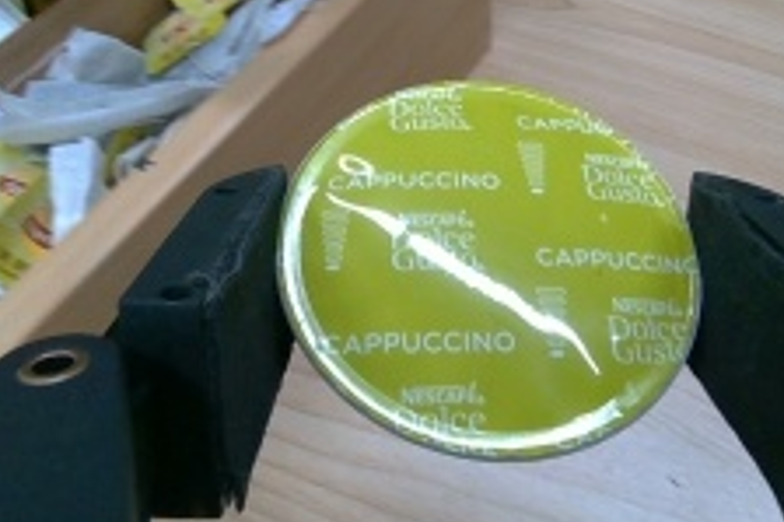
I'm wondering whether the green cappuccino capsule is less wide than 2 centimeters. No.
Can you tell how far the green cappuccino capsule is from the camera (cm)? 8.0 centimeters.
